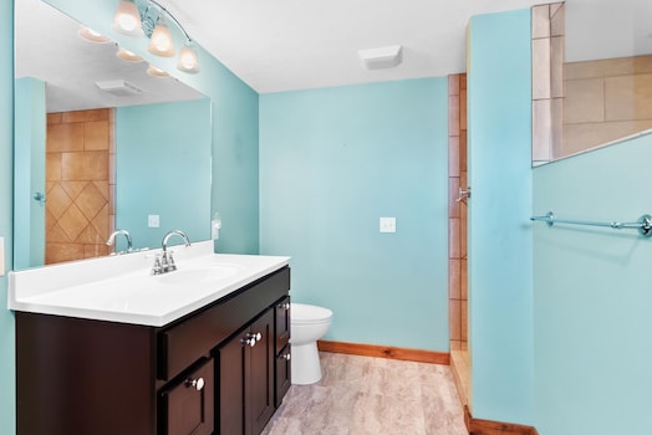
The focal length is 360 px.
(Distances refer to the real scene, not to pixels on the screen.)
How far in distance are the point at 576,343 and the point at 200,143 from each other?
2103 mm

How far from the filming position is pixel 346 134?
116 inches

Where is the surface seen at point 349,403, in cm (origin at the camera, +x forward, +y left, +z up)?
(220, -13, -113)

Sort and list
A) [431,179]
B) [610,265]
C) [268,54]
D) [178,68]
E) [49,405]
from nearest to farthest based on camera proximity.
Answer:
[49,405]
[610,265]
[178,68]
[268,54]
[431,179]

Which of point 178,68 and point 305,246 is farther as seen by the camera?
point 305,246

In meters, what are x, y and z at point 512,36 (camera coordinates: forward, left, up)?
(1.92, -0.95, 0.93)

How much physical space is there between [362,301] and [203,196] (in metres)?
1.52

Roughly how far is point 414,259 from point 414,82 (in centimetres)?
137

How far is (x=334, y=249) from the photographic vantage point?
2980mm

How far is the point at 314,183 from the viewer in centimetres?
301

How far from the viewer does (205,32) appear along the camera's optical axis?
6.58 ft

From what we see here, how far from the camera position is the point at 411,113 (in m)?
2.85

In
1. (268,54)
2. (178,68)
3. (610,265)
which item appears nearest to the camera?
(610,265)

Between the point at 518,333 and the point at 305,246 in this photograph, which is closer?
the point at 518,333

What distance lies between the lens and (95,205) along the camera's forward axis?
150 centimetres

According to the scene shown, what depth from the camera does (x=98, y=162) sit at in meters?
1.54

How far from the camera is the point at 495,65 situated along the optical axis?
1.92 meters

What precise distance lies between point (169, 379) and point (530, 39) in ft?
7.29

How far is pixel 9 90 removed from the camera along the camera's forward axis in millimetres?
1067

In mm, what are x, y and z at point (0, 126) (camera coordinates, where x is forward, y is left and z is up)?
(1041, 1014, 285)

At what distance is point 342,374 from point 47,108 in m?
2.32

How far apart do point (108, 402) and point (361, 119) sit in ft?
8.19
